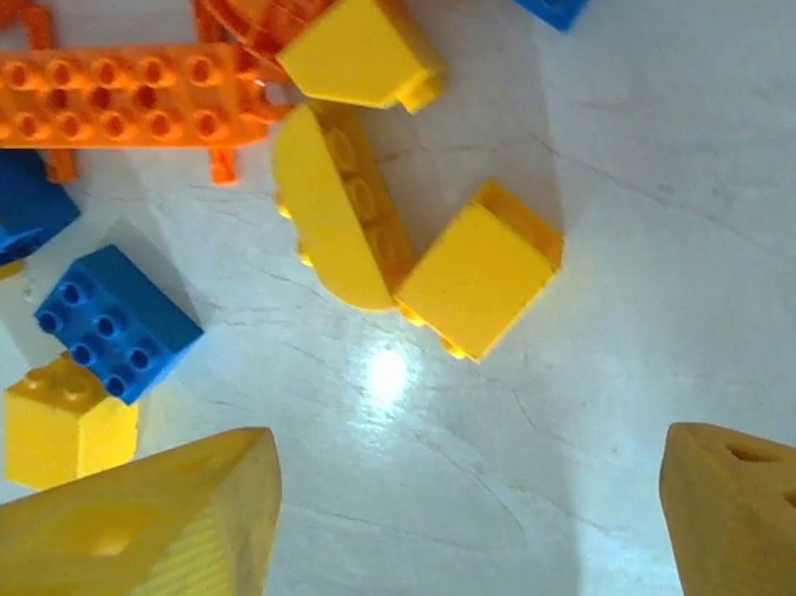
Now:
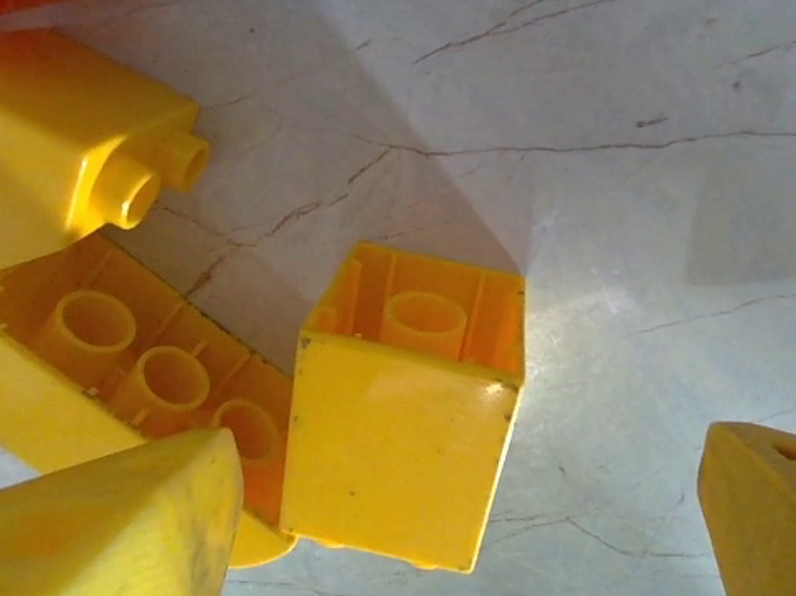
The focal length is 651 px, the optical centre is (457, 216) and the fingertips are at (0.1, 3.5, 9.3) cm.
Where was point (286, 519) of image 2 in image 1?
[401, 291]
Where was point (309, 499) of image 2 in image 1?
[420, 285]
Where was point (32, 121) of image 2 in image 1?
[407, 46]
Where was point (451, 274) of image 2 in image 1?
[530, 216]
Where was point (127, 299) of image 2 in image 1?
[354, 147]
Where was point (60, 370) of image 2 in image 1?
[333, 162]
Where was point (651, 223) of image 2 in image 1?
[641, 240]
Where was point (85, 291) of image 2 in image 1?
[341, 132]
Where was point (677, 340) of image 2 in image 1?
[625, 310]
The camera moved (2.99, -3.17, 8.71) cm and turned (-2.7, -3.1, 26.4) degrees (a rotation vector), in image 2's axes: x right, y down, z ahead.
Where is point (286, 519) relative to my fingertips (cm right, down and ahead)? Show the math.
Same point in image 1: (401, 291)
Lens distortion: small
Corrected for the turn = (401, 291) rotated by (2.7, 3.1, -26.4) degrees = (467, 270)
Parallax in y = 270 - 519 = -249 px
Pixels from centre = 270 - 216 = 54 px
Depth = (focal length · move down - pixels from centre · move ahead) / parallax = (651 · (-3.17) - 54 · 8.71) / (-249) = (-2063.67 - 470.34) / (-249) = -2534.01 / (-249) = 10.2 cm
Right of the camera = (x - centre x) · depth / focal length = (286 - 457) · 10.2 / 651 = -2.7 cm
Down from the camera = (y - centre y) · depth / focal length = (519 - 216) · 10.2 / 651 = 4.7 cm
Offset = (right, down, depth) - fingertips = (-2.7, 4.7, 10.2) - (0.1, 3.5, 9.3) = (-2.8, 1.2, 0.9) cm
If I closed now, would that point be between the fingertips? maybe
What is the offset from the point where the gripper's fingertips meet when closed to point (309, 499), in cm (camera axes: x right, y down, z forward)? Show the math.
Same point in image 1: (420, 285)
Lens distortion: small
Corrected for the turn = (420, 285) rotated by (2.7, 3.1, -26.4) degrees = (482, 256)
Parallax in y = 256 - 499 = -243 px
Pixels from centre = 256 - 216 = 40 px
Depth = (focal length · move down - pixels from centre · move ahead) / parallax = (651 · (-3.17) - 40 · 8.71) / (-243) = (-2063.67 - 348.4) / (-243) = -2412.07 / (-243) = 9.9 cm
Right of the camera = (x - centre x) · depth / focal length = (309 - 457) · 9.9 / 651 = -2.3 cm
Down from the camera = (y - centre y) · depth / focal length = (499 - 216) · 9.9 / 651 = 4.3 cm
Offset = (right, down, depth) - fingertips = (-2.3, 4.3, 9.9) - (0.1, 3.5, 9.3) = (-2.4, 0.8, 0.6) cm
If I closed now, would that point be between the fingertips? maybe
